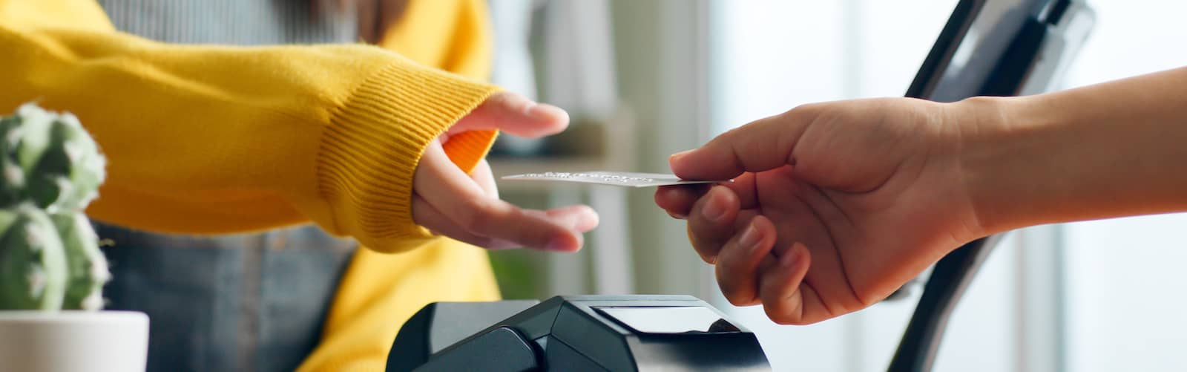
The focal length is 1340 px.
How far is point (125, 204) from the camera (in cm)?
59.5
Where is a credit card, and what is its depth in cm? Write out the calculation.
Location: (611, 178)
Edges: (504, 176), (730, 181)
Apparent span = sqrt((730 - 504)**2 + (181 - 176)**2) = 226 px
True span ~ 8.1 cm
Distance from the camera = focal length * true span / apparent span = 1340 * 8.1 / 226 = 48.0 cm
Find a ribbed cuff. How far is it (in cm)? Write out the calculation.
Location: (395, 150)
Edges: (340, 231), (442, 71)
Apparent span = sqrt((442 - 340)**2 + (231 - 71)**2) = 190 px
True span ~ 7.4 cm
Distance from the camera = focal length * true span / apparent span = 1340 * 7.4 / 190 = 52.2 cm
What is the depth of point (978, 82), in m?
0.520
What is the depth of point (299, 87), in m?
0.536
